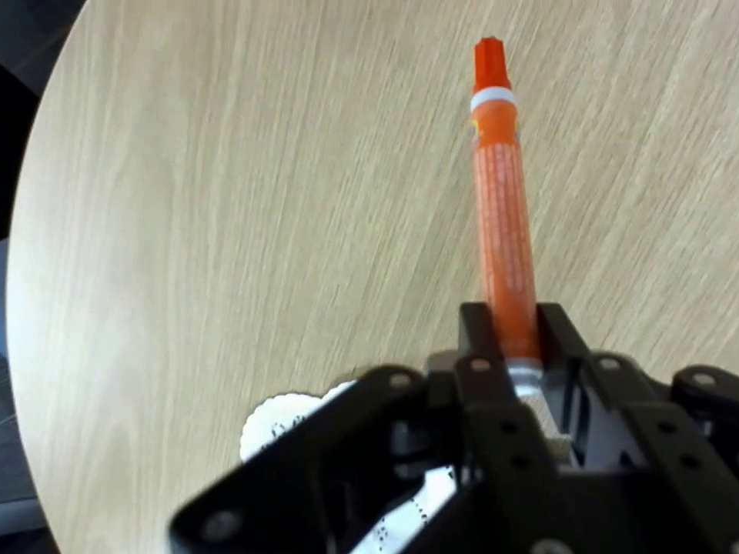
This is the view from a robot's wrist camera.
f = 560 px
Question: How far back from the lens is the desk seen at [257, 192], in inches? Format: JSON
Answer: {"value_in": 12.4}

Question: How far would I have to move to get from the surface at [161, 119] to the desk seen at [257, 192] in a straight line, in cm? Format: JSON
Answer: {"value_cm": 7.0}

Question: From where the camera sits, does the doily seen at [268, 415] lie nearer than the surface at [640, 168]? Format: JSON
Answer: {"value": false}

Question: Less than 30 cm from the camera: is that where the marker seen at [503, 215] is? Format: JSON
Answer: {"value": true}

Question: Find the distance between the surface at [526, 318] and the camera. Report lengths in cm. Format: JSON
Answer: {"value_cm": 15.0}

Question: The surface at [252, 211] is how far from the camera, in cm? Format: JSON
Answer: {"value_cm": 32.1}

